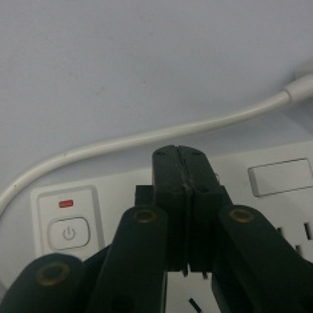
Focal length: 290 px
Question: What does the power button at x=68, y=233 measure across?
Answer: 1.9 cm.

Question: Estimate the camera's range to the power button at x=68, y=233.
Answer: 13.3 cm.

